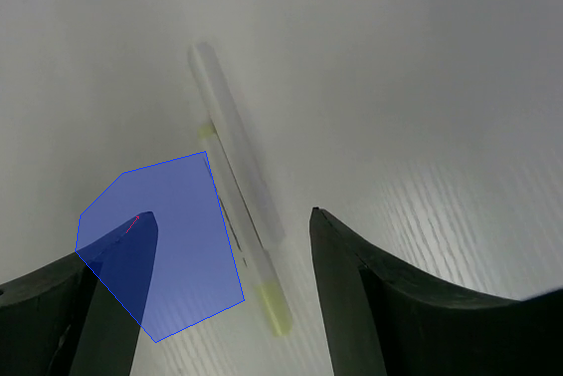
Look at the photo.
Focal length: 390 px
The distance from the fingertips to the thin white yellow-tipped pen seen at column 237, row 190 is 7.8 cm.
